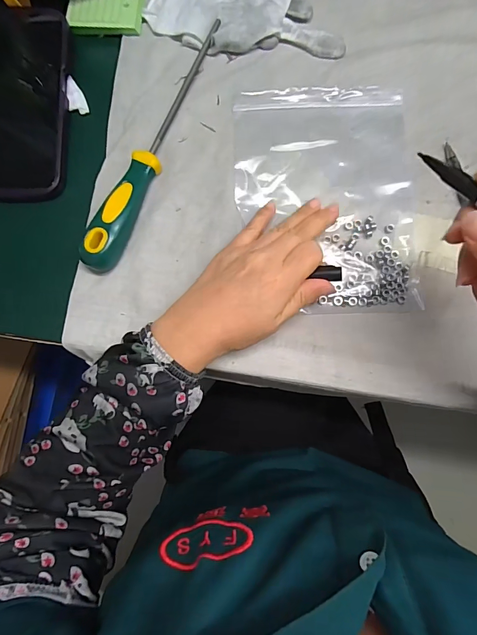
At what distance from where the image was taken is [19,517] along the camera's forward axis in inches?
8.59

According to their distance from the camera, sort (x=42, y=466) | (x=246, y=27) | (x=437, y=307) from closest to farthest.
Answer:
(x=42, y=466), (x=437, y=307), (x=246, y=27)

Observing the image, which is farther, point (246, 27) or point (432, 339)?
point (246, 27)

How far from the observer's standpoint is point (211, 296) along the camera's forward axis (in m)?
0.25

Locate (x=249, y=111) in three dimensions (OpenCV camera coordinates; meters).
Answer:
(0.010, -0.185, 0.315)

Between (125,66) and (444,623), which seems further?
(125,66)

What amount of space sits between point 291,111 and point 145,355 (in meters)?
0.25

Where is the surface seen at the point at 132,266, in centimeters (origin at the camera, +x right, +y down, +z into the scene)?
(-8.9, -4.3, 29.6)

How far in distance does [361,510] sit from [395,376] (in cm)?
10.4

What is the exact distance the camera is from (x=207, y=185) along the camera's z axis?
30.8cm

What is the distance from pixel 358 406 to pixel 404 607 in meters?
0.39

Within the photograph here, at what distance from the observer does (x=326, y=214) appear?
0.925 feet

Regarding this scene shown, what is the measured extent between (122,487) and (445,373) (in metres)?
0.27

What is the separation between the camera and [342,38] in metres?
0.32

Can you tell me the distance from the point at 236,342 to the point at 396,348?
134 mm

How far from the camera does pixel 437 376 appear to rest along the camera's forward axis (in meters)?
0.28

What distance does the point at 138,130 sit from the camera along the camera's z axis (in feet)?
1.04

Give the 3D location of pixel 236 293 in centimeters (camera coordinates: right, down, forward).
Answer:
(-0.2, -1.7, 24.6)

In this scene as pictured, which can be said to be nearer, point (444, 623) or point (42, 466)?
point (444, 623)

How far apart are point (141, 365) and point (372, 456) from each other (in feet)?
1.05

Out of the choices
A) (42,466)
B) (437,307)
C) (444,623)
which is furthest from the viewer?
(437,307)

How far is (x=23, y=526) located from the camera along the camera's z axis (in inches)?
8.42

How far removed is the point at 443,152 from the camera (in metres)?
0.30
